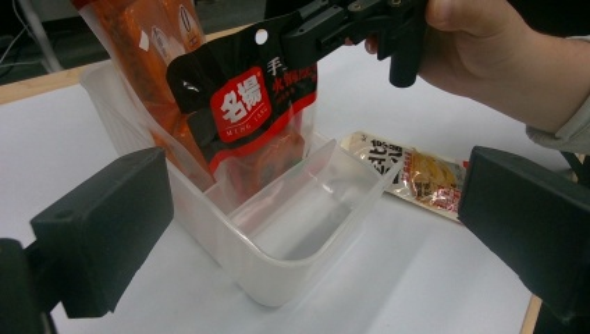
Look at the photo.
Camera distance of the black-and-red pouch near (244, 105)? Around 18 cm.
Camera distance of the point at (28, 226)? Around 24 cm.
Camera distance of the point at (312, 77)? Around 21 cm.
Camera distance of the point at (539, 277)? Around 6 cm.
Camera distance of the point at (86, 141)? Around 31 cm.
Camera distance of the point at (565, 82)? Around 23 cm.
